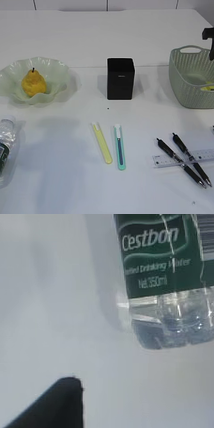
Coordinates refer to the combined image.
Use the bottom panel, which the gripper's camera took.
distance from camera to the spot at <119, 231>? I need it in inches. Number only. 9.7
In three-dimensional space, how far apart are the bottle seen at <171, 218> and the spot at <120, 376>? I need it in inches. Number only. 4.4
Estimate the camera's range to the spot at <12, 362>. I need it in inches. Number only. 11.6
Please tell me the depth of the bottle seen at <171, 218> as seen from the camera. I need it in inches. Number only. 9.0
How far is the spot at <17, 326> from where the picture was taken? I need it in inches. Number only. 11.6
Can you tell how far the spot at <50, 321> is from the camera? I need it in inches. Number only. 11.5
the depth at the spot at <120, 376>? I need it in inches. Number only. 11.5
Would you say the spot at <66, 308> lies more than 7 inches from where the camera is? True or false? True
